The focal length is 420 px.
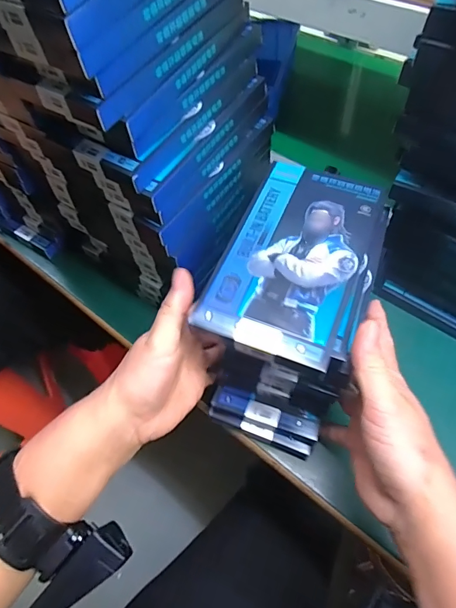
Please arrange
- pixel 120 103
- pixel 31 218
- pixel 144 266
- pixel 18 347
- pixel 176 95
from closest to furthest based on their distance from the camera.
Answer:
pixel 120 103 → pixel 176 95 → pixel 144 266 → pixel 31 218 → pixel 18 347

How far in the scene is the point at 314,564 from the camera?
1.714 feet

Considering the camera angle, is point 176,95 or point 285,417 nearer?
point 176,95

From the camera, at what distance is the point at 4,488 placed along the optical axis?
284 mm

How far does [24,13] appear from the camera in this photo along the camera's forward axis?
0.232 meters

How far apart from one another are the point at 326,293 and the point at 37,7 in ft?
0.783

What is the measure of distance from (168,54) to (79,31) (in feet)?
0.248

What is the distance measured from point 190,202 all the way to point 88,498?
0.783 ft

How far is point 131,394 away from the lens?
290mm

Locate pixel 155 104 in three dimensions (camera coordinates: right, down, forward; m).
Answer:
(-0.051, -0.141, 0.296)

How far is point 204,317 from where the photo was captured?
0.926 ft

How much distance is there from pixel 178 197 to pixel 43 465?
0.220 meters

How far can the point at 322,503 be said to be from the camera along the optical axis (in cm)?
36.1

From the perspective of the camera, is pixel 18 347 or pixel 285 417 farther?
pixel 18 347

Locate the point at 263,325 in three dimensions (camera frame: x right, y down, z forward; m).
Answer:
(0.024, 0.014, 0.276)

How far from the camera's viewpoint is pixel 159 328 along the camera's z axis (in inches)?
11.57

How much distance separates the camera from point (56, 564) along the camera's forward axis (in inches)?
11.31

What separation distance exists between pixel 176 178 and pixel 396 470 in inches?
9.91

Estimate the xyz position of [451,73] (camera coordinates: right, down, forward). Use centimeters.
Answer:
(13.9, -14.3, 26.0)

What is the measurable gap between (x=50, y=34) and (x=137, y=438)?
0.266 meters

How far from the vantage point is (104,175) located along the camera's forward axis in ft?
1.054

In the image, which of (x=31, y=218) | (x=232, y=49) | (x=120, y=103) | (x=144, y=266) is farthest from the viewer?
(x=31, y=218)
